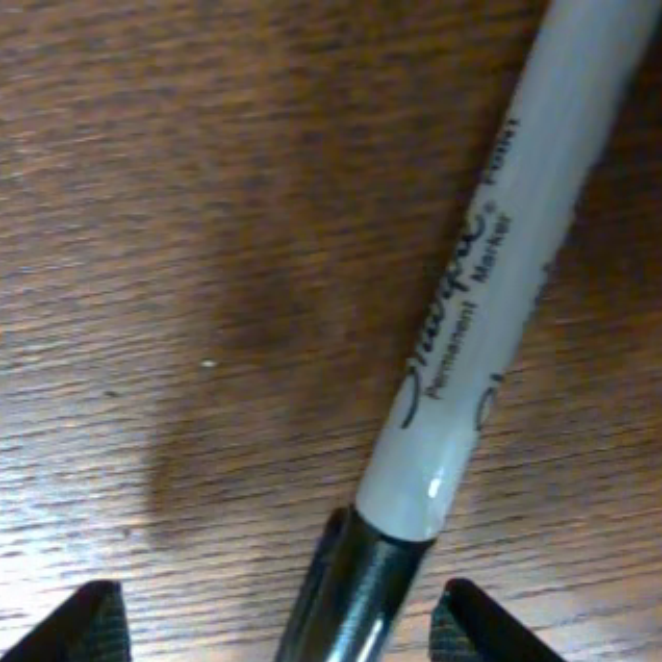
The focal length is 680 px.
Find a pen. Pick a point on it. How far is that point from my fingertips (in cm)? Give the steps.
Where the fingertips would meet: pixel (286, 615), depth ≈ 9.5 cm
Pen: pixel (592, 38), depth ≈ 7.4 cm
Ahead = object depth - fingertip depth = 7.4 - 9.5 = -2.1 cm
Right of the fingertips ≈ 3.4 cm
Down from the fingertips ≈ -7.1 cm
Distance = sqrt(ahead^2 + right^2 + down^2) = sqrt((-2.1)^2 + 3.4^2 + (-7.1)^2) = 8.1 cm
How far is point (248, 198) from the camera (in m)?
0.085
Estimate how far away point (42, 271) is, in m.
0.089
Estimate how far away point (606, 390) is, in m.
0.094
